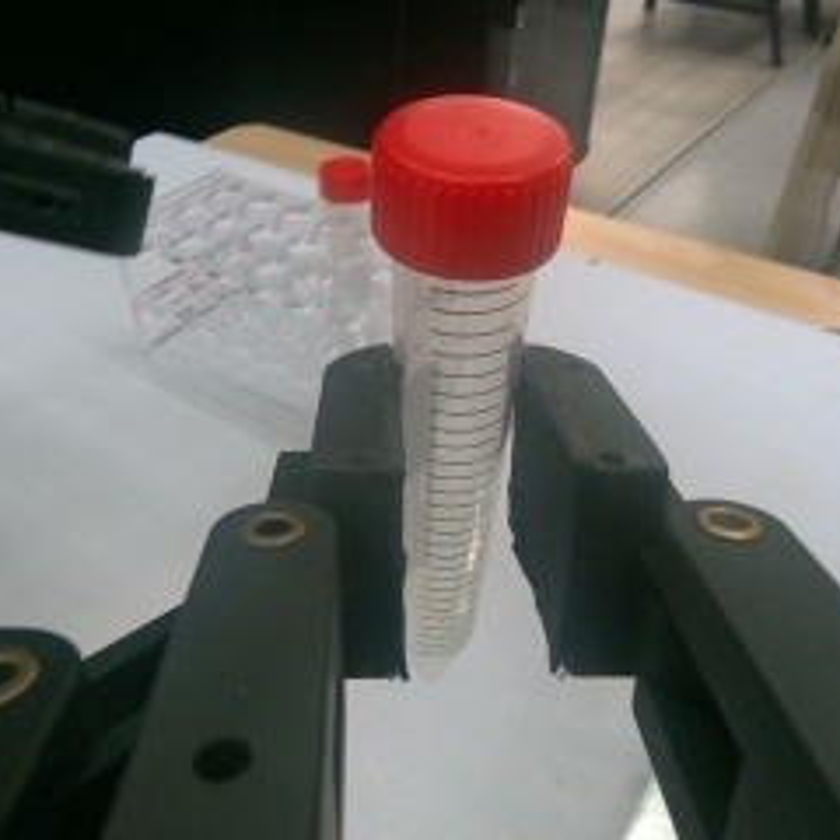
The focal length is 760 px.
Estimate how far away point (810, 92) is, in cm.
278.2
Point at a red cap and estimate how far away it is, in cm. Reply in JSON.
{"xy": [470, 152], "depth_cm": 6.8}
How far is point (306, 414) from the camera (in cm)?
36.7
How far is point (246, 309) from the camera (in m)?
0.344
